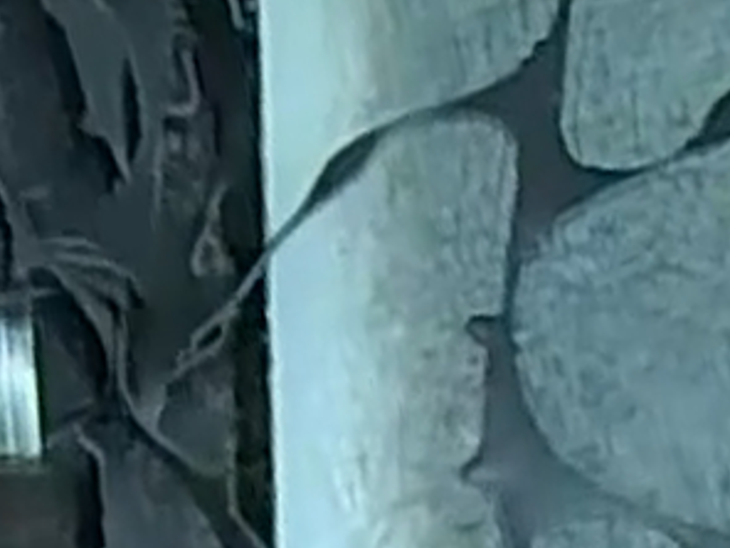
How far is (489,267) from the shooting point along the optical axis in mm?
410

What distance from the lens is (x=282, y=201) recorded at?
1.353ft

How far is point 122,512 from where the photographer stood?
1.289 feet

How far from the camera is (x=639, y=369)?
1.316 ft

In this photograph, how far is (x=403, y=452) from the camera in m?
0.386

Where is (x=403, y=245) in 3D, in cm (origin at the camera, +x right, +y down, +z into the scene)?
(0.8, -0.6, 41.1)

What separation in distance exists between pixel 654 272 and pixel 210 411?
0.102 meters

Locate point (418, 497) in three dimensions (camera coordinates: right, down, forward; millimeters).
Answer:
(11, 45, 382)

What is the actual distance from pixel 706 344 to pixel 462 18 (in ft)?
0.311

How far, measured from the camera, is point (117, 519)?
389mm

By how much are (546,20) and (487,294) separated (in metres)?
0.073

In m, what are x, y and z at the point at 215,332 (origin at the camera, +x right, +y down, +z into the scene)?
(-0.032, 0.013, 0.417)

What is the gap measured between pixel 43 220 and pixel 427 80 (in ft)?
0.307

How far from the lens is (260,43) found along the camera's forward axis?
1.431 ft

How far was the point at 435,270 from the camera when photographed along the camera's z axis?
1.339 feet

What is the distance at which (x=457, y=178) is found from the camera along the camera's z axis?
0.415 meters

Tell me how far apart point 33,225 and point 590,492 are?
0.470ft
